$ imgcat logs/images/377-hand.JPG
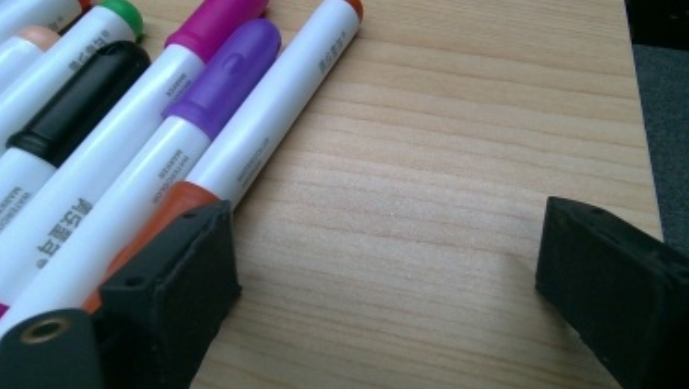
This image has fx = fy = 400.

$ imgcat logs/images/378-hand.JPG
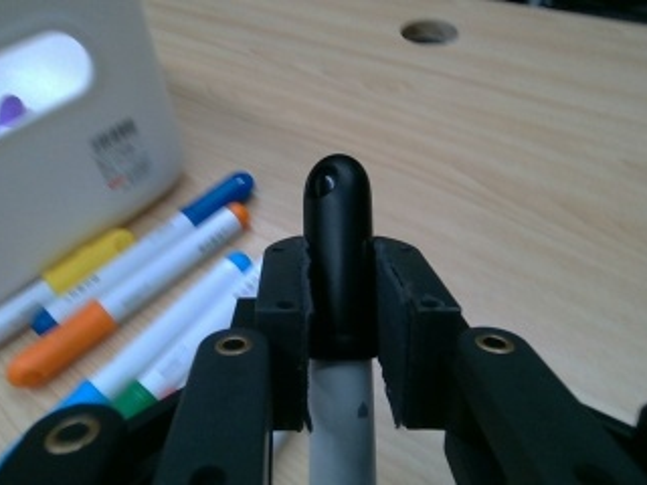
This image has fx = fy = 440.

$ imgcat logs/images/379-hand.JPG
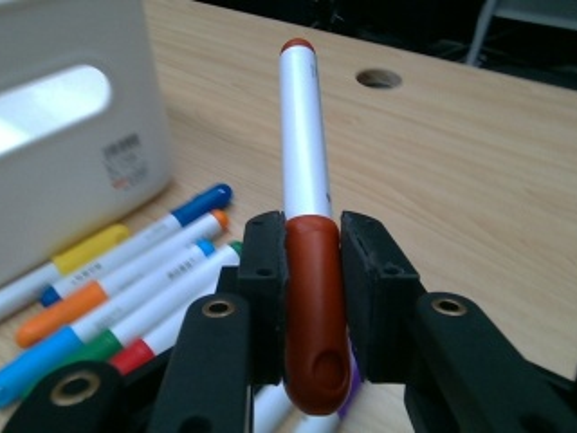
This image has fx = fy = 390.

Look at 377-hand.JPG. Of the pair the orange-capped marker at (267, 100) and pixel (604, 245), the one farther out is the orange-capped marker at (267, 100).
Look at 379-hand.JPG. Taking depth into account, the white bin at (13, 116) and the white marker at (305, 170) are 366 mm apart.
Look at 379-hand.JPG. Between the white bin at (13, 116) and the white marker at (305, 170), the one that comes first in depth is the white marker.
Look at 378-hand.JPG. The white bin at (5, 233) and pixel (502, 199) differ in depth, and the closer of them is the white bin at (5, 233).
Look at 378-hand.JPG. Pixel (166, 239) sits 225 mm from the camera.
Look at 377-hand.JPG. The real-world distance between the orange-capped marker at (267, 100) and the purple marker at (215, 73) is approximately 18 mm.
